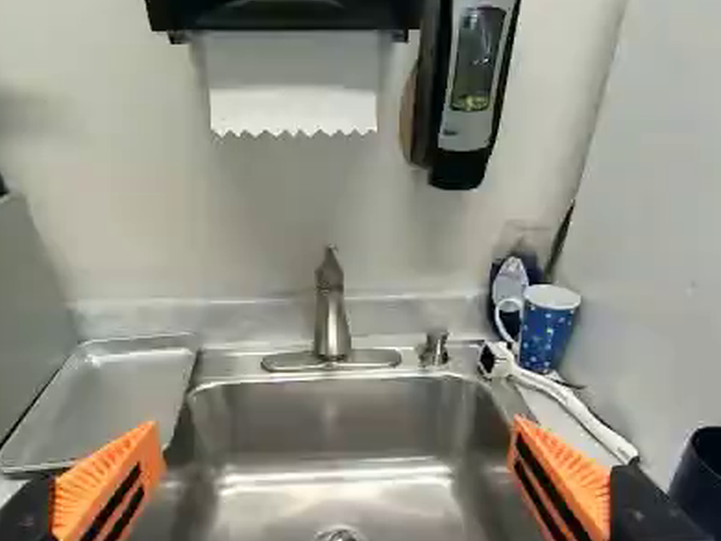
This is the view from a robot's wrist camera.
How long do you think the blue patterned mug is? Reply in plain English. A ruler laid along the blue patterned mug would read about 15.0 centimetres.
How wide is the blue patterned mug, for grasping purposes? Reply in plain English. Measured across, the blue patterned mug comes to 7.9 centimetres.
